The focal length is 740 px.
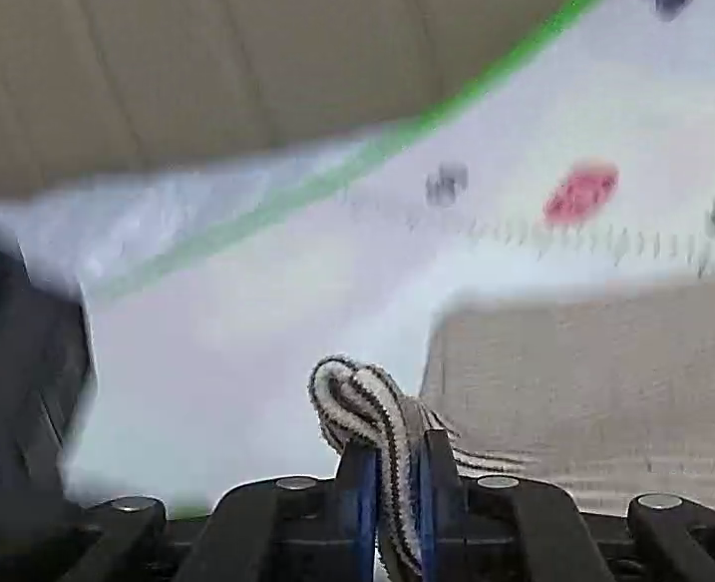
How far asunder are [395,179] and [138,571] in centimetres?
46.0

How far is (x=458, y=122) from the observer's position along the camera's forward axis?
53.8 centimetres

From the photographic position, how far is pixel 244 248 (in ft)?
1.70

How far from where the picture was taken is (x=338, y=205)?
20.65 inches

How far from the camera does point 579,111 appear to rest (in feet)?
1.63

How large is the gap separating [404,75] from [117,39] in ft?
1.05

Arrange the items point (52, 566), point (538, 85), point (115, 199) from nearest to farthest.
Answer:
point (52, 566) < point (538, 85) < point (115, 199)

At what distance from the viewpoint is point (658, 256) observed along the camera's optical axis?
365 millimetres

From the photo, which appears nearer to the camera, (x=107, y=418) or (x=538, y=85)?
(x=107, y=418)

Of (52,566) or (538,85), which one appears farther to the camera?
(538,85)

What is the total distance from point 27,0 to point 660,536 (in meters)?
0.86

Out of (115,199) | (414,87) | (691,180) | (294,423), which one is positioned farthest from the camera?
(115,199)

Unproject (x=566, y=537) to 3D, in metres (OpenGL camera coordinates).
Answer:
(0.024, -0.029, -0.081)

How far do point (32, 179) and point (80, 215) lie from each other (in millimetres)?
203

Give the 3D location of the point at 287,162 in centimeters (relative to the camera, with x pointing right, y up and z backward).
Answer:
(-6.4, 11.6, -66.5)

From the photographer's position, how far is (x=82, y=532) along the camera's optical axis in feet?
0.27

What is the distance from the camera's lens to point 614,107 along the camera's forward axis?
0.49m

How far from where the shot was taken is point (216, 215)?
0.62m

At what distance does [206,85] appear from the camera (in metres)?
0.71

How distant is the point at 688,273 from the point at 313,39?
16.58 inches

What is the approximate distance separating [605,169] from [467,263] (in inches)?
4.53

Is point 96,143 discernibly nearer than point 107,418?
No

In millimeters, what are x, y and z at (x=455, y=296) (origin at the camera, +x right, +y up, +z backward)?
(53, -3, -403)
